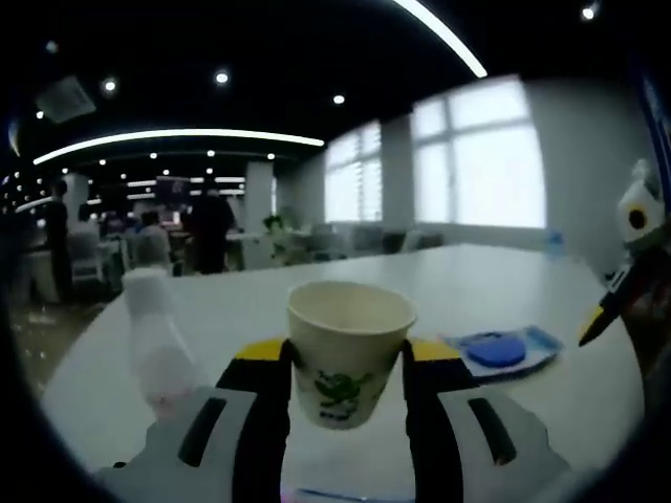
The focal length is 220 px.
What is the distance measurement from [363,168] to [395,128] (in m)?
0.93

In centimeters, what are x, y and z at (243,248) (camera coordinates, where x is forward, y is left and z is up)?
(274.4, 132.7, -4.2)

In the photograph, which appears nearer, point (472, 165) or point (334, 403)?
point (334, 403)

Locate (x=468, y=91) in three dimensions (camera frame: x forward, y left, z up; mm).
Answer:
(1904, -1505, 1868)

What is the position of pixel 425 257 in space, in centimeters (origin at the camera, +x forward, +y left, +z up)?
(120.1, -45.8, -6.5)

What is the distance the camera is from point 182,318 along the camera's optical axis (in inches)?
14.66

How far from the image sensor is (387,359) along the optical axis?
0.09 metres

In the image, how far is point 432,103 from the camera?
2366 mm

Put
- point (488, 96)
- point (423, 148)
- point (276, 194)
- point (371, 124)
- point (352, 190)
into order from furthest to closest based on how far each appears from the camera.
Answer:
point (276, 194) → point (352, 190) → point (371, 124) → point (423, 148) → point (488, 96)

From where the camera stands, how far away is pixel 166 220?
2275mm

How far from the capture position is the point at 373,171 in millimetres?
3458

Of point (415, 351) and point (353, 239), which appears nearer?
point (415, 351)

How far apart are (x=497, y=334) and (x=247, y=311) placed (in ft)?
1.67

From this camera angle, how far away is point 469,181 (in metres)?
2.18

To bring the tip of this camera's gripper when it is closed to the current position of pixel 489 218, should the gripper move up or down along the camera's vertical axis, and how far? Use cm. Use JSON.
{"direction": "up", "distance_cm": 34.4}

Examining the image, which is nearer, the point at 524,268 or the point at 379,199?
the point at 524,268

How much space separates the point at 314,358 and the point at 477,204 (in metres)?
2.58

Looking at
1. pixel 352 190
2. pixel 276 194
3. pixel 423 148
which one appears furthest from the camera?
pixel 276 194

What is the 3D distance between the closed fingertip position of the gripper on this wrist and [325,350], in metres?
0.04

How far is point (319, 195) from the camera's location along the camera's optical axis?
486.4 centimetres

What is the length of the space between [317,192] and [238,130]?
7.481 feet

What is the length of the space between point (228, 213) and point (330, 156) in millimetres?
2853

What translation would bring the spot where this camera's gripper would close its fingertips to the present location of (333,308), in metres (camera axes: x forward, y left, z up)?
(0.007, 0.004, 0.012)

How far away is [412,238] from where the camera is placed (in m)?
1.43

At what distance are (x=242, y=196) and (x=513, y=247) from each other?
5.51 m

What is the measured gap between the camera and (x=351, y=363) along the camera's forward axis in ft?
0.28

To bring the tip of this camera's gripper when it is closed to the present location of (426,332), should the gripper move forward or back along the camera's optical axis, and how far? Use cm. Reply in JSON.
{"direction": "forward", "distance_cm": 23.6}
